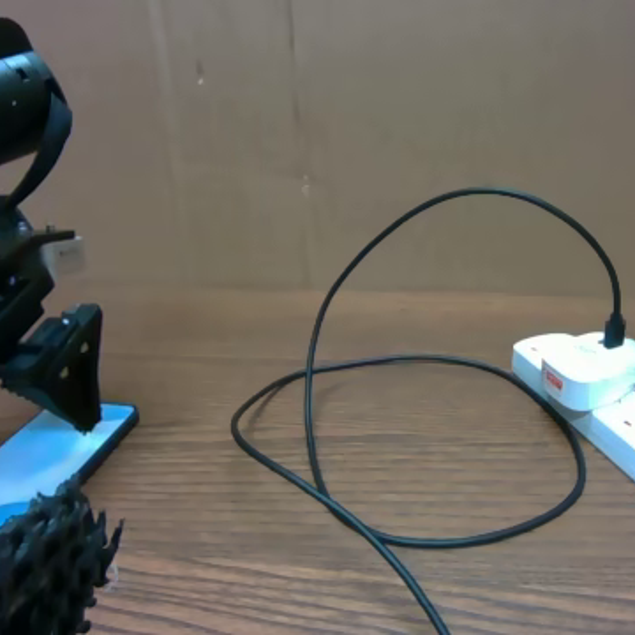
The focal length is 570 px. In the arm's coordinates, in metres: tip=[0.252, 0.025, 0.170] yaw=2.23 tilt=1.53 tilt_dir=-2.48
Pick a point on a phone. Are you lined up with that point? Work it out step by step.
Phone: pixel (53, 452)
Where the gripper would land if lowered straight down: below the picture
Error right in the picture ~ -0.237 m
Error up in the picture ~ 0.232 m
Picture right, in the arm's axes = (cos(yaw), sin(yaw)) = (cos(2.23), sin(2.23)) = (-0.612, 0.790)
Picture up, in the arm's axes = (-sin(yaw), cos(yaw)) = (-0.790, -0.612)
Move = error right * picture right + error up * picture up = -0.237 * (-0.612, 0.790) + 0.232 * (-0.790, -0.612) = (-0.038, -0.329) m
Goal = tip + move = (0.252, 0.025) + (-0.038, -0.329) = (0.214, -0.304) m
Length of the move = sqrt((-0.038)**2 + (-0.329)**2) = 0.331 m
Lined up (within 0.02 m)? 0.331 >= 0.02, so no
